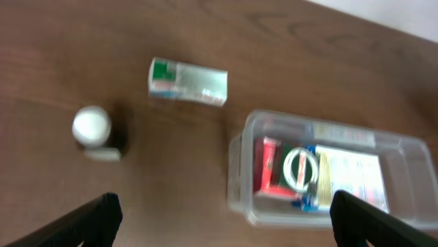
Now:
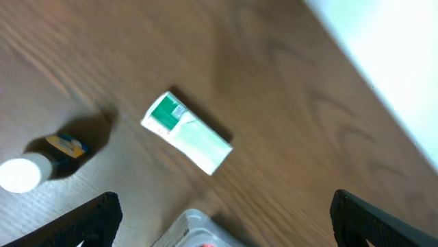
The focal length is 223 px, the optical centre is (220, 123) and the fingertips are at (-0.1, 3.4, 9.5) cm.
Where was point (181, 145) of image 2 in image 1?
[189, 90]
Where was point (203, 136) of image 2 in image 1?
[200, 72]
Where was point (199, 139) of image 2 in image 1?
[199, 76]
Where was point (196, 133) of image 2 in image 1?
[194, 73]
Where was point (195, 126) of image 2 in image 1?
[189, 69]
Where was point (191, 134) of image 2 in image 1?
[191, 75]
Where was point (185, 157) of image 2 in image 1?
[199, 104]
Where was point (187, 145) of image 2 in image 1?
[194, 86]
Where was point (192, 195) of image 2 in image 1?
[225, 129]
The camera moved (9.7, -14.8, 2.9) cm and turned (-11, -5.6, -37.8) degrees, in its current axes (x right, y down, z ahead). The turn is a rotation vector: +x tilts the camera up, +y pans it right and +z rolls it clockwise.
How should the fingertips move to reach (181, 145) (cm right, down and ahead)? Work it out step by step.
Match in image 1: (189, 90)
Lens distortion: small
With the camera's turn undone = (189, 90) rotated by (11, 5.6, 37.8) degrees = (251, 42)
Shift in y = 42 - 145 = -103 px
Pixels from centre = 42 - 123 = -81 px
Depth = (focal length * move down - pixels from centre * move ahead) / shift = (223 * (-14.8) - (-81) * 2.9) / (-103) = (-3300.4 - (-234.9)) / (-103) = -3065.5 / (-103) = 29.8 cm
Right of the camera ~ -5.3 cm
Down from the camera ~ 2.8 cm
From the fingertips = (right, down, depth) - fingertips = (-5.3, 2.8, 29.8) - (-0.1, 3.4, 9.5) = (-5.2, -0.6, 20.3) cm
Is that point where the fingertips would close? no
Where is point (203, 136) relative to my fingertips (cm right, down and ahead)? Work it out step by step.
Match in image 1: (200, 72)
Lens distortion: small
With the camera's turn undone = (200, 72) rotated by (11, 5.6, 37.8) degrees = (272, 33)
Shift in y = 33 - 136 = -103 px
Pixels from centre = 33 - 123 = -90 px
Depth = (focal length * move down - pixels from centre * move ahead) / shift = (223 * (-14.8) - (-90) * 2.9) / (-103) = (-3300.4 - (-261)) / (-103) = -3039.4 / (-103) = 29.5 cm
Right of the camera = (x - centre x) * depth / focal length = (203 - 220) * 29.5 / 223 = -2.2 cm
Down from the camera = (y - centre y) * depth / focal length = (136 - 123) * 29.5 / 223 = 1.7 cm
From the fingertips = (right, down, depth) - fingertips = (-2.2, 1.7, 29.5) - (-0.1, 3.4, 9.5) = (-2.1, -1.7, 20.0) cm
Is that point where the fingertips would close? no
